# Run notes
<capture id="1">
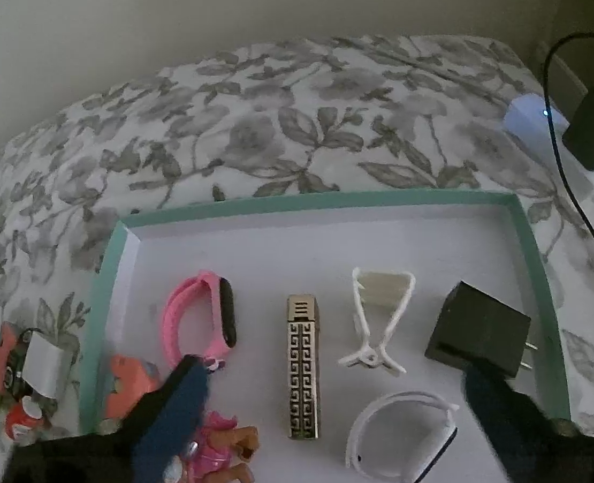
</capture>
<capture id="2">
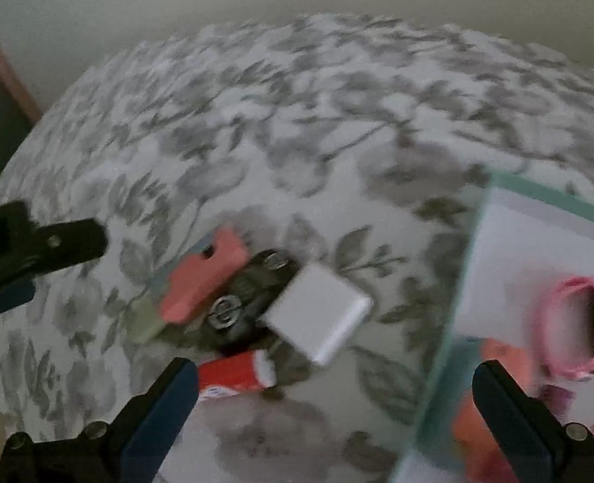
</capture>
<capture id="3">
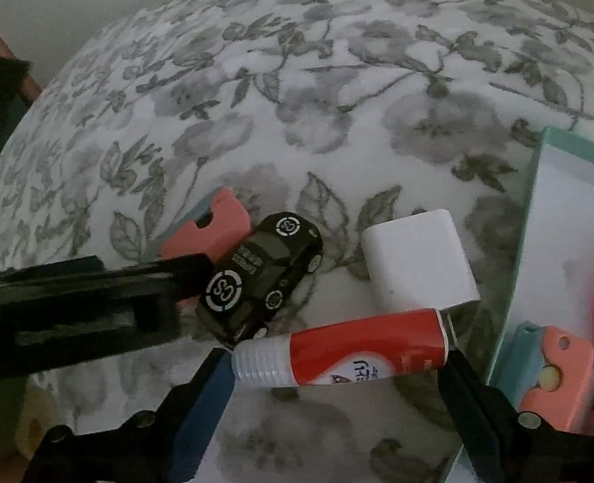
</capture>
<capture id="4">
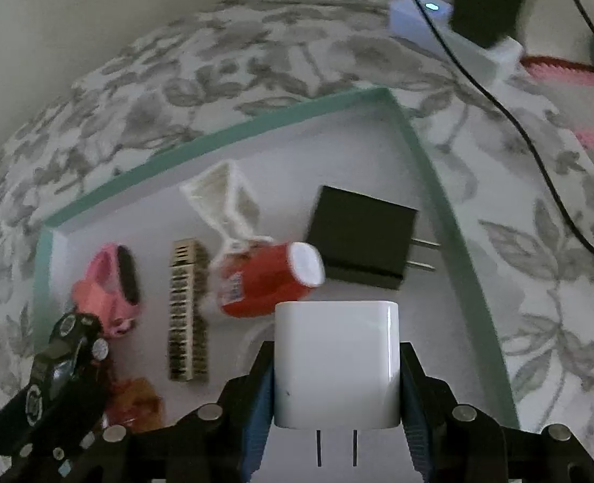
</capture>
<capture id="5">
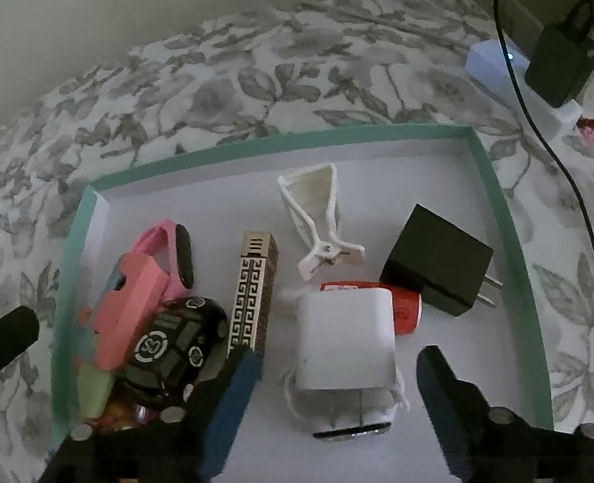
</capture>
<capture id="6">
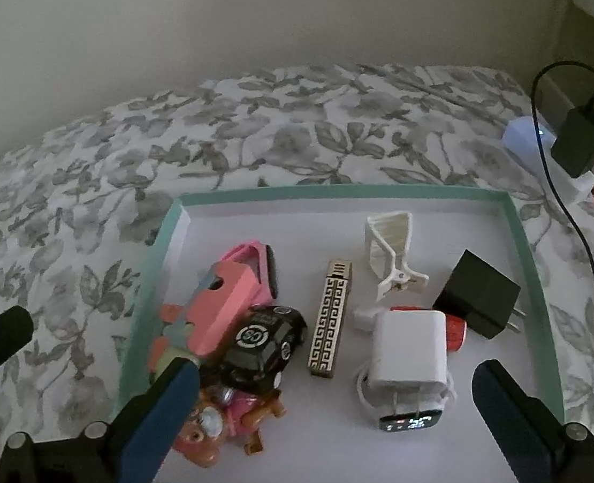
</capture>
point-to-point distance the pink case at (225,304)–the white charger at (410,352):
4 inches
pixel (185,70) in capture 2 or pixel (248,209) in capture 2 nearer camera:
pixel (248,209) in capture 2
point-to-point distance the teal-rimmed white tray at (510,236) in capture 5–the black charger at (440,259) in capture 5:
2 inches
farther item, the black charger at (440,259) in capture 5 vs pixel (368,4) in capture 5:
pixel (368,4) in capture 5
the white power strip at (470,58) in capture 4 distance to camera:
8 inches
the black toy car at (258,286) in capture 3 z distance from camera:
6 inches
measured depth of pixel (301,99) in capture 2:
11 inches
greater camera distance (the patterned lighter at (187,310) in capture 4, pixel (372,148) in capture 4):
pixel (372,148) in capture 4
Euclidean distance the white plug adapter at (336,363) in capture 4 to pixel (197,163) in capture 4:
7 inches
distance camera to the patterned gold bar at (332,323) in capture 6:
8 inches
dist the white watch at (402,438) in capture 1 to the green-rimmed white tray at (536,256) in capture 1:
5 inches
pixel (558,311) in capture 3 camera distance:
5 inches
